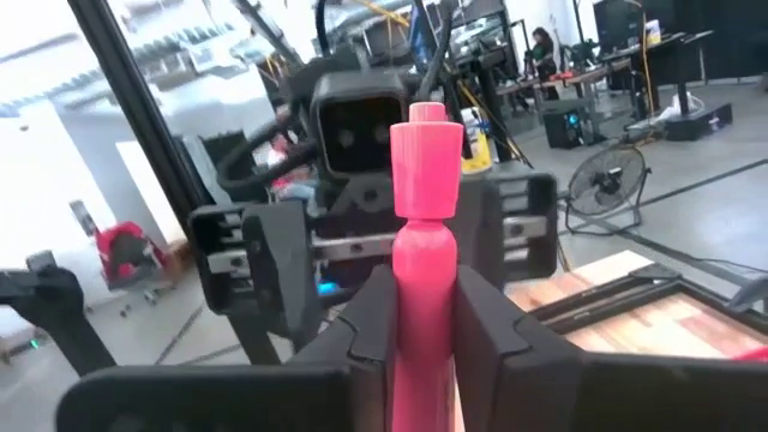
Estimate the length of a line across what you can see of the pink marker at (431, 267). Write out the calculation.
True span ≈ 1.5 cm
Edges: (394, 267), (456, 267)
Apparent span = 456 - 394 = 62 px
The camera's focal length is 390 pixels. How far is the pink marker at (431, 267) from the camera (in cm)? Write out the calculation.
Distance = focal length * true span / apparent span = 390 * 1.5 / 62 = 9.4 cm
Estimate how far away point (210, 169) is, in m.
5.586
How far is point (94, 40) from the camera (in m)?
0.507
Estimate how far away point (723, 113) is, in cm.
377.2
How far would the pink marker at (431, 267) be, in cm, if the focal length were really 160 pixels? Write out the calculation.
Distance = focal length * true span / apparent span = 160 * 1.5 / 62 = 3.9 cm
